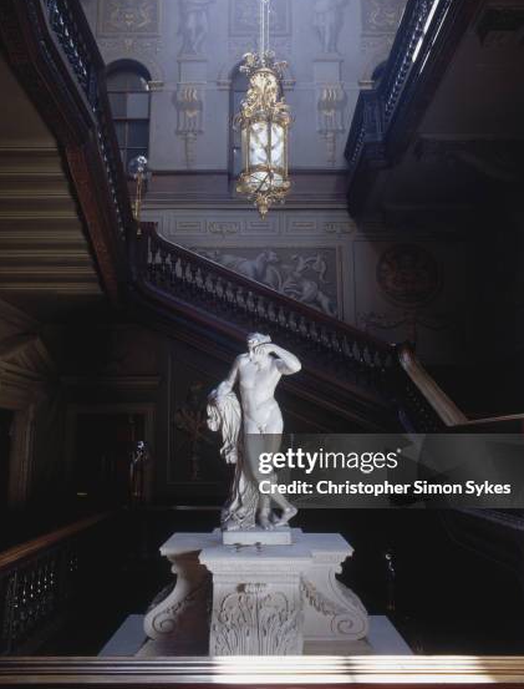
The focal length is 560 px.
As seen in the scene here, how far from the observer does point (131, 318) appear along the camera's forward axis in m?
8.29

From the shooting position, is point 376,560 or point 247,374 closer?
point 247,374

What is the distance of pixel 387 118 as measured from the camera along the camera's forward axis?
774 cm

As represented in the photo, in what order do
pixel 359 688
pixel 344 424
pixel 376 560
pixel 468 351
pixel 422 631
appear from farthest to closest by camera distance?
pixel 468 351 → pixel 344 424 → pixel 376 560 → pixel 422 631 → pixel 359 688

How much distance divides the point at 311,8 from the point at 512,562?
10658 mm

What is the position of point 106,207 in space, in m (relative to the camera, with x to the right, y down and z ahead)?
(-1.57, -1.38, 5.65)

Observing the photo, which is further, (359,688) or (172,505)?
(172,505)

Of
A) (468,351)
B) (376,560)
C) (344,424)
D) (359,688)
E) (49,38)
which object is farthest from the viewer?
(468,351)

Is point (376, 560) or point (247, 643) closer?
point (247, 643)

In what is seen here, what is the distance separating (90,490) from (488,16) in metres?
8.01

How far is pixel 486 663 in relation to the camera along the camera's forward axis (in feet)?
4.83

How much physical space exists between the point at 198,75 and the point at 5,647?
9792mm

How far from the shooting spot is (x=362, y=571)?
667 cm

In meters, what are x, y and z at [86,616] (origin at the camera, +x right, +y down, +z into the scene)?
(-1.76, 2.73, 5.62)

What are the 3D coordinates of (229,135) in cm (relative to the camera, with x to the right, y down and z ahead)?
(-61, -394, 1051)

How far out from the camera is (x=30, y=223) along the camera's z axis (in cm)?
554

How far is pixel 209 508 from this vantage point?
770 cm

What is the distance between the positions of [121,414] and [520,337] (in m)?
6.22

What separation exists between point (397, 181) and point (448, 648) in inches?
258

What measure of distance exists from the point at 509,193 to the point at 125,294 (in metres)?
6.05

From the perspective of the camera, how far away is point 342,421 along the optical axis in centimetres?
809

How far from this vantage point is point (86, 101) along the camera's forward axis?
182 inches

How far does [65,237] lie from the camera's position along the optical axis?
5.76 meters
